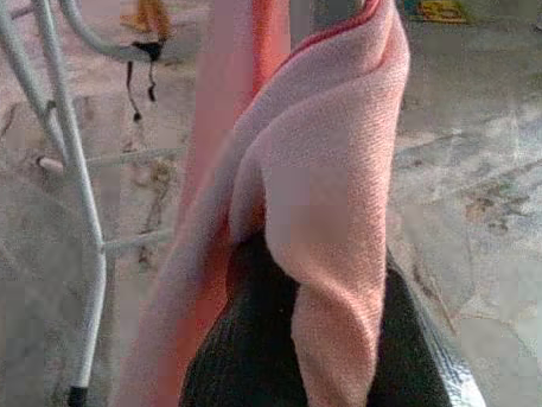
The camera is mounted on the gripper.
closer one (the surface at [38, 338], the surface at [61, 226]): The surface at [38, 338].
camera-nearest of the surface at [250, 2] and the surface at [458, 280]: The surface at [250, 2].
more remote of the surface at [107, 305] and the surface at [516, 256]: The surface at [516, 256].
the surface at [71, 253] range from camera: 921 millimeters.
est. distance the surface at [71, 253] to the surface at [38, 338]: 176 millimeters.
measured distance the surface at [250, 2] to the surface at [61, 226]: 946 millimeters.
